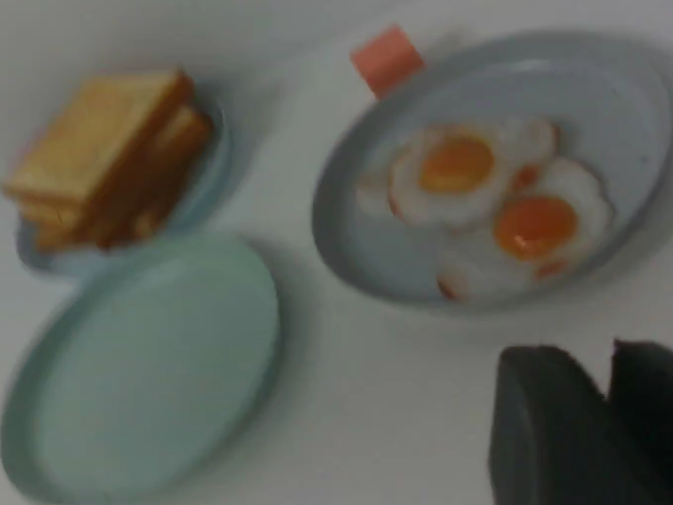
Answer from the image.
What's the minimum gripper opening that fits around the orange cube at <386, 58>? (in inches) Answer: roughly 1.3in
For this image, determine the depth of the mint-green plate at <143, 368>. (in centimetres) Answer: The camera is 52.3cm from the mint-green plate at <143, 368>.
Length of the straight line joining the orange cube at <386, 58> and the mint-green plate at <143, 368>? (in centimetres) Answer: My estimate is 23.2cm.
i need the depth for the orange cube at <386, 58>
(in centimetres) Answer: Around 53.4cm.
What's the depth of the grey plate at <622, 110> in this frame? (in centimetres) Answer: Looks like 44.5cm.
